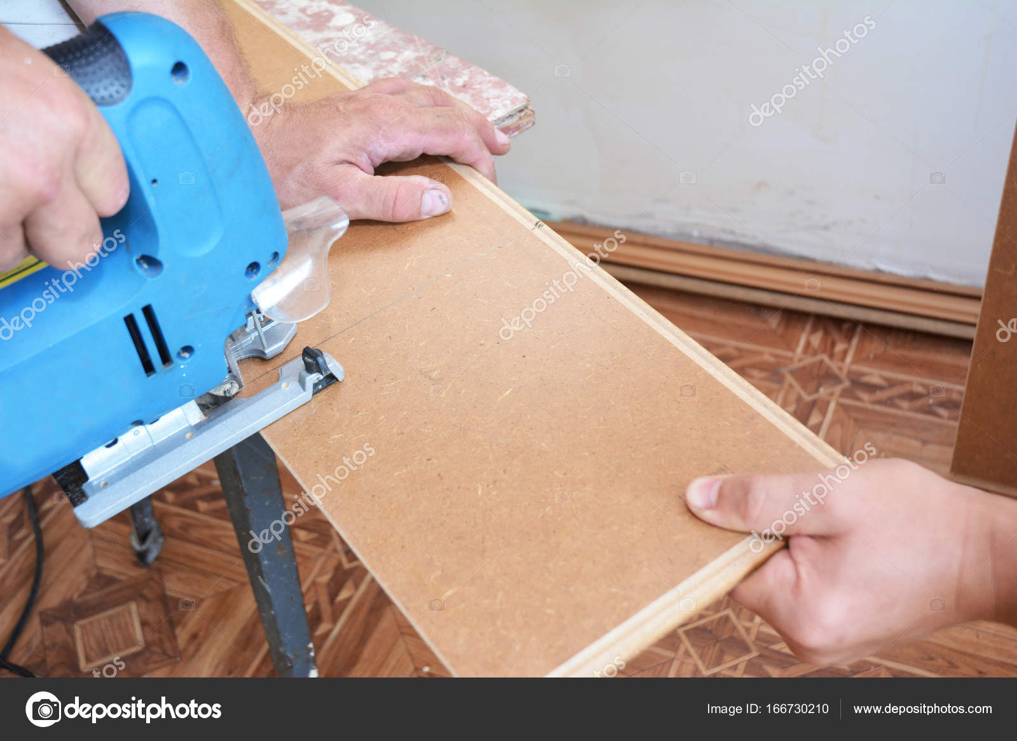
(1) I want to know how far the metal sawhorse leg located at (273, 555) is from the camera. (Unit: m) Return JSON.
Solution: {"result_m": 1.34}
